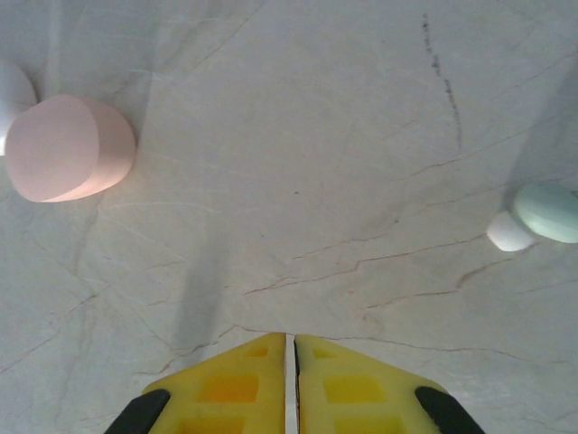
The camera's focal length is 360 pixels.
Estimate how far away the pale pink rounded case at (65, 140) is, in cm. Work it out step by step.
Physical size ≈ 4.3 cm
Opposite edges: (52, 98), (84, 197)
Size in the image = √((84 − 52)² + (197 − 98)²) = 104 px
Depth = focal length × physical size / size in the image = 360 × 4.3 / 104 = 14.9 cm
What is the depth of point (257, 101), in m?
0.14
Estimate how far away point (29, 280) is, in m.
0.20
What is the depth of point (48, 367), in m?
0.20
